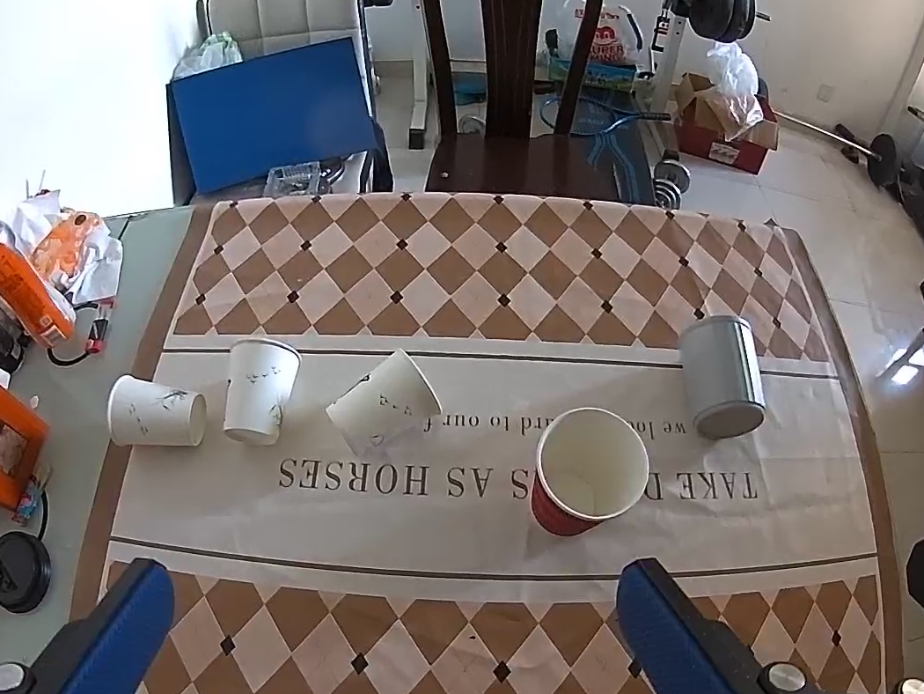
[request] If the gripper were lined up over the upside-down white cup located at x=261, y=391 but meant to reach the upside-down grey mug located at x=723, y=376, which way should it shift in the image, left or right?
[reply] right
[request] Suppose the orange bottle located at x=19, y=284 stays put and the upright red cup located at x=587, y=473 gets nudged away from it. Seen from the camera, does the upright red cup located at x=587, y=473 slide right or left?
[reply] right
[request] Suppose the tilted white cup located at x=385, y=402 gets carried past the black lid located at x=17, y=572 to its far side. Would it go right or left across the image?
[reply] left
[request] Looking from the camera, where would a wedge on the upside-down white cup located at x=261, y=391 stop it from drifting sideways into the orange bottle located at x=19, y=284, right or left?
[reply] left
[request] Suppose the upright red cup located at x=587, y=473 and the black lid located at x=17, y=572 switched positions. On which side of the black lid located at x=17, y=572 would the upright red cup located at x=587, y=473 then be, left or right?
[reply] left
